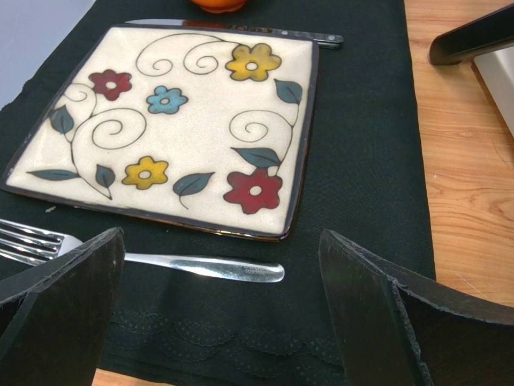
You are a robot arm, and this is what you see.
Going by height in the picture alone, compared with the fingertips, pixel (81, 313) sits lower.
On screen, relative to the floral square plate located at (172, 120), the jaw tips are lower.
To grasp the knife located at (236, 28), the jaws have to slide right.
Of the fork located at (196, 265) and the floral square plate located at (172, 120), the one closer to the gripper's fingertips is the fork.
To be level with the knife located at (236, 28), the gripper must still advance 274 millimetres.
